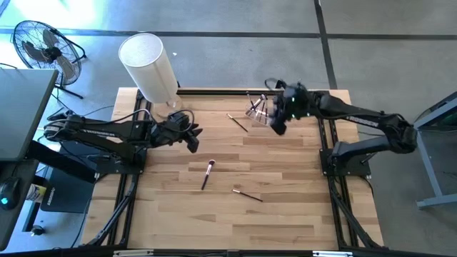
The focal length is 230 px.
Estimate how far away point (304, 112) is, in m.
0.780
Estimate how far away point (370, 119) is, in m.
0.672
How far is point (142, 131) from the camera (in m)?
0.717
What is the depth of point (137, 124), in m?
0.716
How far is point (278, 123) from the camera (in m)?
0.813
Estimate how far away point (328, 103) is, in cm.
71.8
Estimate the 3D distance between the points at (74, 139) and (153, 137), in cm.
27.3
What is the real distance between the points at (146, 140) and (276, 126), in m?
0.441
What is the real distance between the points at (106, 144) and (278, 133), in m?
0.638
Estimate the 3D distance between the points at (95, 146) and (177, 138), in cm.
30.4
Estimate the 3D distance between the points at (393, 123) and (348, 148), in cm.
24.4
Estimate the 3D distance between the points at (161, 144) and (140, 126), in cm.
9.0
